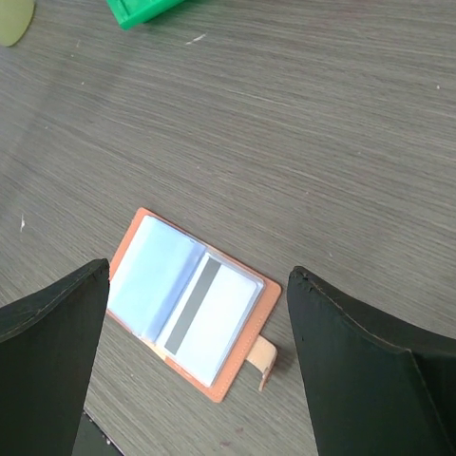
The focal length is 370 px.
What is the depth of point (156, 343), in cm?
31.8
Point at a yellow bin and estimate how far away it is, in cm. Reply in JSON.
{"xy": [4, 19], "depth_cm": 51.8}
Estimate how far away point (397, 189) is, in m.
0.266
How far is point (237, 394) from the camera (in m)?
0.284
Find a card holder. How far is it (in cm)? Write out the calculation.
Position in the image: (198, 306)
Edges: (164, 361), (225, 254)
Span in pixels = sqrt((225 - 164)^2 + (361 - 254)^2) = 123 px
True span: about 10.4 cm
Distance = focal length * true span / span in pixels = 370 * 10.4 / 123 = 31.3 cm
